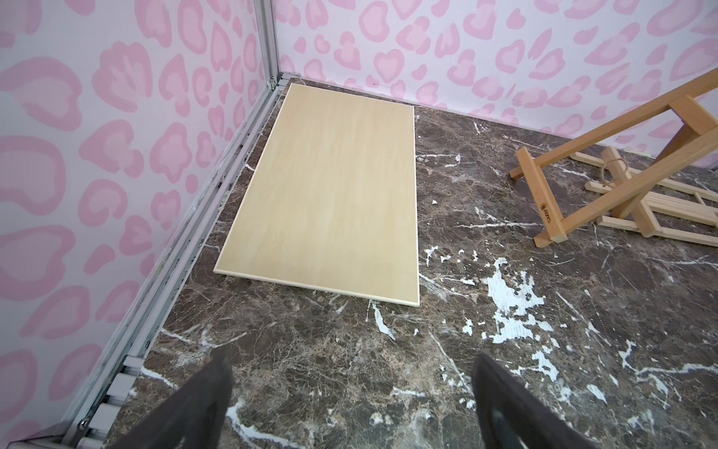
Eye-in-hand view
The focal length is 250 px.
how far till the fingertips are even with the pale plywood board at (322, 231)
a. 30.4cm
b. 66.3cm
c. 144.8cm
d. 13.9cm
a.
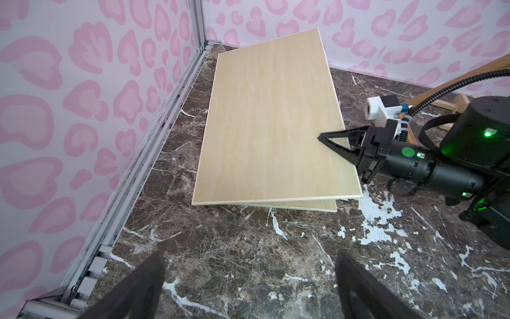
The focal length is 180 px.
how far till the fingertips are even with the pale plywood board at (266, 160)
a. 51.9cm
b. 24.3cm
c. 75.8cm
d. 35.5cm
b.
